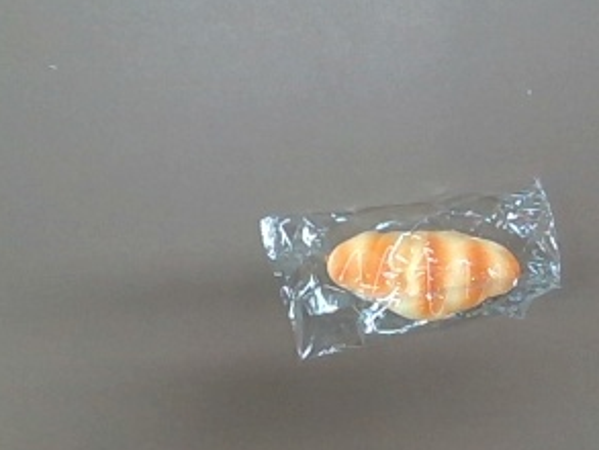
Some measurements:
Q1. what depth is the point at (366, 43) at
A1. 547mm

Q2. what depth is the point at (301, 221) at
A2. 564mm

Q3. what depth is the point at (487, 213) at
A3. 556mm

